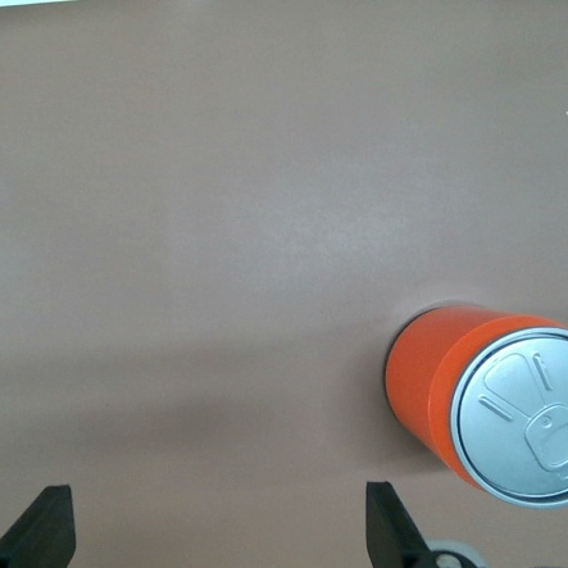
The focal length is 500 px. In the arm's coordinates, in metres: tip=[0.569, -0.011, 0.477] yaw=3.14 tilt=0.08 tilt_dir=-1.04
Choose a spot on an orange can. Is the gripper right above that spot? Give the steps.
Orange can: pixel (522, 403)
Spot straight below the gripper: (256, 338)
Error right in the picture ≈ 0.244 m
Error up in the picture ≈ -0.041 m
Picture right, in the arm's axes = (cos(yaw), sin(yaw)) = (cos(3.14), sin(3.14)) = (-1.000, 0.002)
Picture up, in the arm's axes = (-sin(yaw), cos(yaw)) = (-0.002, -1.000)
Move = error right × picture right + error up × picture up = 0.244 × (-1.000, 0.002) + (-0.041) × (-0.002, -1.000) = (-0.244, 0.041) m
Goal = tip + move = (0.569, -0.011) + (-0.244, 0.041) = (0.325, 0.030) m
Length of the move = √((-0.244)² + 0.041²) = 0.247 m
Lined up (within 0.02 m)? 0.247 ≥ 0.02, so no
